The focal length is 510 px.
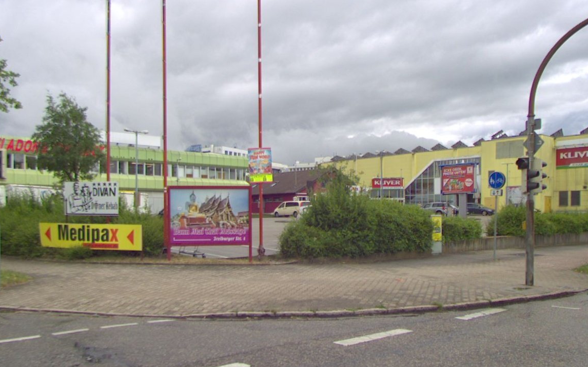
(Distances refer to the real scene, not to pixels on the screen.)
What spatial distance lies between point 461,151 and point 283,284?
73.5 metres

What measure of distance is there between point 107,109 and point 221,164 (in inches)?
2026

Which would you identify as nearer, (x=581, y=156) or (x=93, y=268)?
(x=93, y=268)

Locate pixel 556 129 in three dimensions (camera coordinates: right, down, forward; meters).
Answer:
(34.67, -6.71, 69.05)

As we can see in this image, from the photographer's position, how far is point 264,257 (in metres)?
14.8

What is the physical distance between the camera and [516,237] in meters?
24.3

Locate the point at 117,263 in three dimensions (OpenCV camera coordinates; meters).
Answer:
(-4.87, 2.12, 13.79)

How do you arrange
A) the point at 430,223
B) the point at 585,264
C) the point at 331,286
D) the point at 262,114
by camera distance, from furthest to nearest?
the point at 430,223
the point at 585,264
the point at 262,114
the point at 331,286

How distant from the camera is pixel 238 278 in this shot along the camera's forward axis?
11861 millimetres

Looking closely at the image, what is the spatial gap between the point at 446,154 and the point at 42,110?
69.9m

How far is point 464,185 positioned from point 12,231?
150 ft

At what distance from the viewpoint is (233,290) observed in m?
10.3

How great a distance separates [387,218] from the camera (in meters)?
17.2

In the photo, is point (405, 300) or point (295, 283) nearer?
point (405, 300)

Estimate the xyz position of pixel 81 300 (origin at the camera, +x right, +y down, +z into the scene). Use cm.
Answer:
(-396, 209, 926)

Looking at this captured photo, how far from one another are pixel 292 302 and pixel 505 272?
7.84 m

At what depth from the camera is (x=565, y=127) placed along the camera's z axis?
7001cm

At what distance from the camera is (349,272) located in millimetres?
13108

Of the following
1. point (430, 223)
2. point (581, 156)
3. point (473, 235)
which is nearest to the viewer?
point (430, 223)

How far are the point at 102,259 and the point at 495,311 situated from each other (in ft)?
34.2

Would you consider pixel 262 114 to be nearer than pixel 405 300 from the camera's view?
No

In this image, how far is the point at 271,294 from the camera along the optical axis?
390 inches

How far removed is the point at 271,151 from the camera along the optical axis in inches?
596
